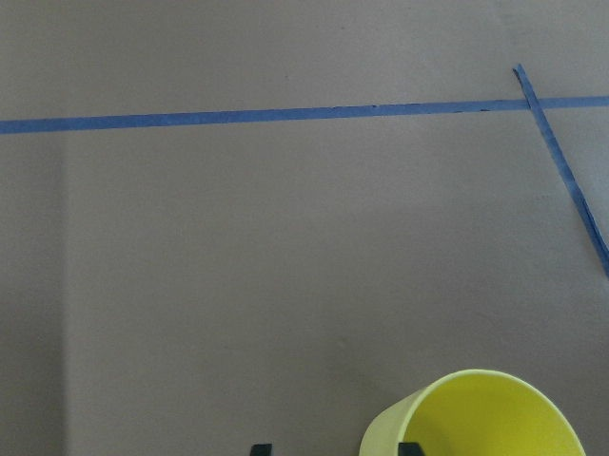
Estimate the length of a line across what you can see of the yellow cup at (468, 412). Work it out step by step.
Actual size ≈ 8.0 cm
Edge pixels: (382, 412), (560, 412)
Size in the image = 560 − 382 = 178 px
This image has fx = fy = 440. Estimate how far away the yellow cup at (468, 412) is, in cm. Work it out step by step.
Depth = focal length × actual size ÷ size in the image = 440 × 8.0 ÷ 178 = 19.8 cm
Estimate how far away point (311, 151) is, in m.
0.297
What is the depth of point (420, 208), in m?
0.293
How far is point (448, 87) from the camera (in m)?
0.342
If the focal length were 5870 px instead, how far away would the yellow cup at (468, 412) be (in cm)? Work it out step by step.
Depth = focal length × actual size ÷ size in the image = 5870 × 8.0 ÷ 178 = 263.8 cm
